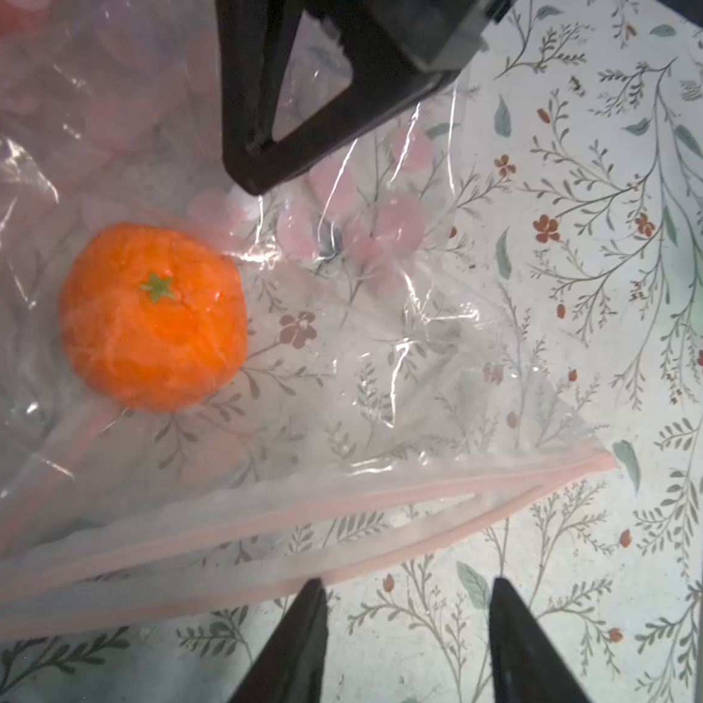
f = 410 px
To move the orange @ (150, 301) to the centre of the picture, should it be slid left or right?
a) right
b) left

a) right

Which side of centre would the orange @ (150, 301) appear on in a copy of this photo wrongly mirrored left-to-right once, left or right?
a) right
b) left

a) right

